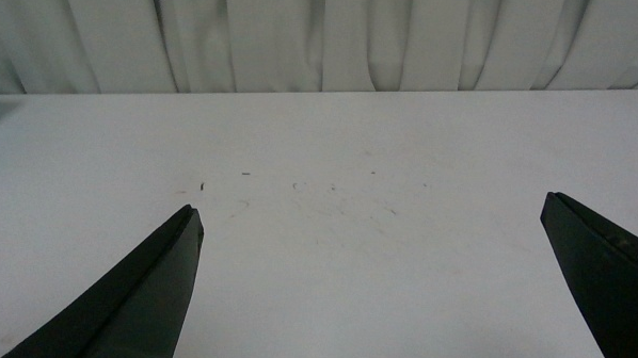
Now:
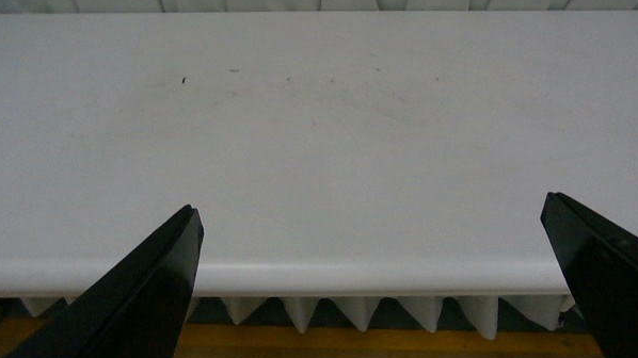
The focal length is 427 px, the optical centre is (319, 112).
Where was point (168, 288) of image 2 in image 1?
on the gripper
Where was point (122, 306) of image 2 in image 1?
on the gripper
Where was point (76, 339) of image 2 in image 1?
on the gripper
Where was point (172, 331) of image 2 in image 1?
on the gripper
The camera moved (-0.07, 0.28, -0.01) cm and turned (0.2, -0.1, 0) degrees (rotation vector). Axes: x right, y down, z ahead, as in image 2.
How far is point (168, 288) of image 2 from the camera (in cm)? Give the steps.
In image 1: it moves with the camera, so can't triangulate
Estimated depth ≈ 8.3 cm
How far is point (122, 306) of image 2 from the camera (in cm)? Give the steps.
In image 1: it moves with the camera, so can't triangulate
Estimated depth ≈ 6.9 cm
